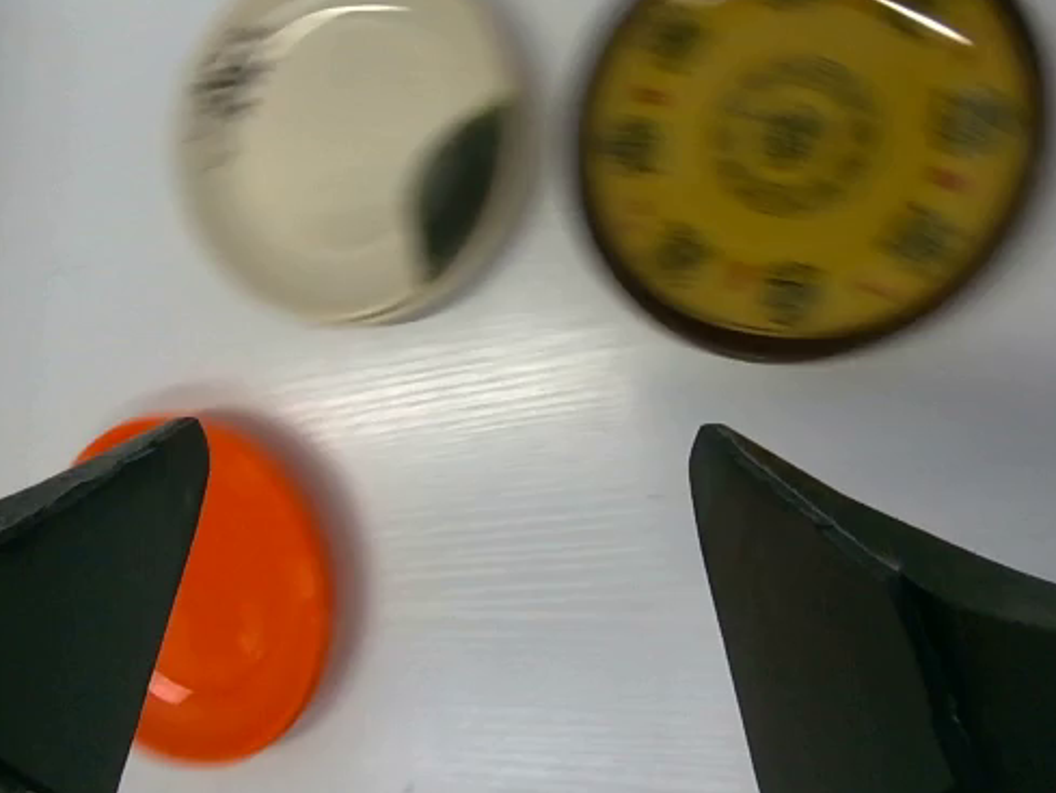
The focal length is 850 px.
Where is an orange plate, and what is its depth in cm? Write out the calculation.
Location: (232, 588)
Opposite edges: (218, 760), (278, 463)
Span in the image = √((278 − 218)² + (760 − 463)²) = 303 px
True span ≈ 13.3 cm
Distance from the camera = focal length × true span / span in the image = 850 × 13.3 / 303 = 37.3 cm
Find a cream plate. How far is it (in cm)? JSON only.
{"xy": [350, 135], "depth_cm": 35.5}
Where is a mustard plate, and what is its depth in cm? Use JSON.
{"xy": [808, 124], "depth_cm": 28.7}
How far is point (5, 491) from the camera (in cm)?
43.1
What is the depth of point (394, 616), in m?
0.348
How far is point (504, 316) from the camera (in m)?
0.332
